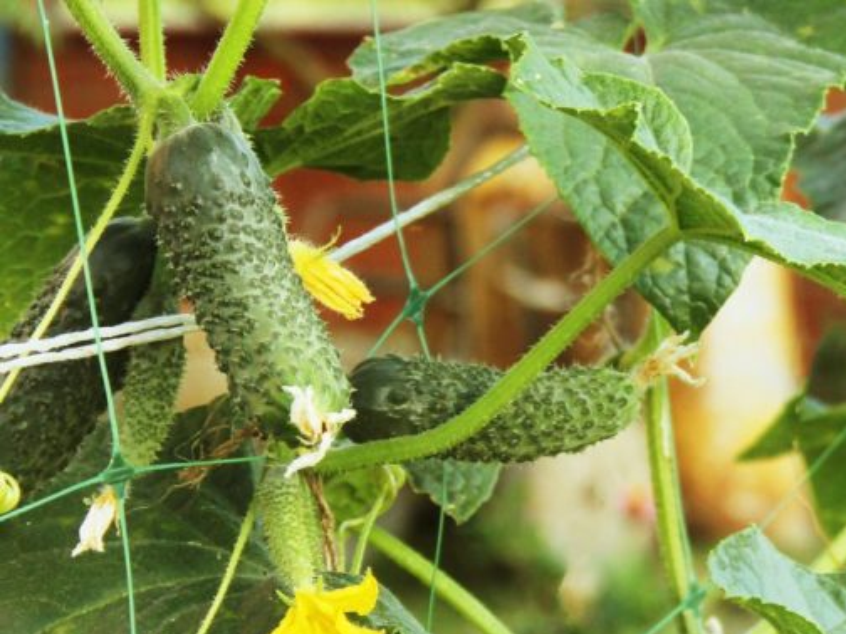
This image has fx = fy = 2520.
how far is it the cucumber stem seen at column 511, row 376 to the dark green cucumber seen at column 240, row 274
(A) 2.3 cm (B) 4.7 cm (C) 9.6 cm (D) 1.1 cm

C

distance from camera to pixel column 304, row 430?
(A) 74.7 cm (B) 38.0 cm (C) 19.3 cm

A

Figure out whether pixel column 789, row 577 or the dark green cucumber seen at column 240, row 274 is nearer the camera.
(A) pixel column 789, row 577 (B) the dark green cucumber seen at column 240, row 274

B

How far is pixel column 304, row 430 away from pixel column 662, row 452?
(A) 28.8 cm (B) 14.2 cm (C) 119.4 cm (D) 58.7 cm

A

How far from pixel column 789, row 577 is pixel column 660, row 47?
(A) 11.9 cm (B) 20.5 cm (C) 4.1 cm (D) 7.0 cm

B

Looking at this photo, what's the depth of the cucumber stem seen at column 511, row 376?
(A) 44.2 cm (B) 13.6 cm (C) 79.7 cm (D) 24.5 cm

C

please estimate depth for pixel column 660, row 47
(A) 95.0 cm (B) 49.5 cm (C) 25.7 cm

A

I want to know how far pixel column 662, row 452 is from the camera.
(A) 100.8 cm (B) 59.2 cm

A

